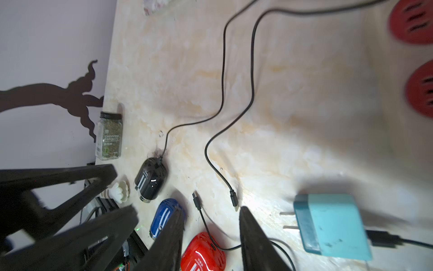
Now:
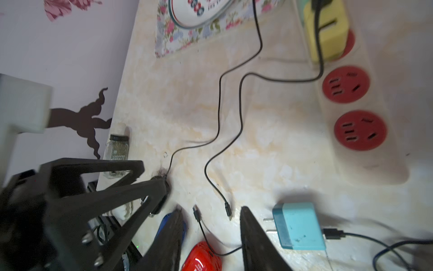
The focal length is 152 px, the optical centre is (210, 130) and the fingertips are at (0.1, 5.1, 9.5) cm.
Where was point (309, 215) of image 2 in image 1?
[349, 212]
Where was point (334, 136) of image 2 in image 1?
[404, 100]
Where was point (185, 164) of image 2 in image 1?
[182, 143]
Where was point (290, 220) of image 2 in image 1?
[320, 218]
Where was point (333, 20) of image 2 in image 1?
out of view
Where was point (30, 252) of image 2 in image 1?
out of view
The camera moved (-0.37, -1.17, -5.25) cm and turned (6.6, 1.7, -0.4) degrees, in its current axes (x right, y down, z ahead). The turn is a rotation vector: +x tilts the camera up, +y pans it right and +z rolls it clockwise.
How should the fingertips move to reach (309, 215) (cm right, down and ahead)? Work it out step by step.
Same point in image 1: (349, 212)
Lens distortion: small
Corrected for the turn = (349, 212) rotated by (-6.6, -1.7, 0.4) degrees = (350, 235)
Shift in x = 350 - 309 = 41 px
Pixels from centre = 350 - 210 = 140 px
Depth = (focal length * move right - pixels from centre * move ahead) / shift = (152 * (-0.37) - 140 * (-5.25)) / 41 = (-56.24 - (-735)) / 41 = 678.76 / 41 = 16.6 cm
Right of the camera ~ 10.9 cm
Down from the camera ~ 8.6 cm
From the fingertips = (right, down, depth) - fingertips = (10.9, 8.6, 16.6) - (0.1, 5.1, 9.5) = (10.8, 3.5, 7.1) cm
If I closed now, would that point be between the fingertips? no
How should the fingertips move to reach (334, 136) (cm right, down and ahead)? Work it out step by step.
Same point in image 1: (404, 100)
Lens distortion: small
Corrected for the turn = (404, 100) rotated by (-6.6, -1.7, 0.4) degrees = (390, 120)
Shift in x = 390 - 334 = 56 px
Pixels from centre = 390 - 210 = 180 px
Depth = (focal length * move right - pixels from centre * move ahead) / shift = (152 * (-0.37) - 180 * (-5.25)) / 56 = (-56.24 - (-945)) / 56 = 888.76 / 56 = 15.9 cm
Right of the camera = (x - centre x) * depth / focal length = (334 - 210) * 15.9 / 152 = 13.0 cm
Down from the camera = (y - centre y) * depth / focal length = (136 - 130) * 15.9 / 152 = 0.6 cm
From the fingertips = (right, down, depth) - fingertips = (13.0, 0.6, 15.9) - (0.1, 5.1, 9.5) = (12.9, -4.5, 6.4) cm
If I closed now, would that point be between the fingertips? no
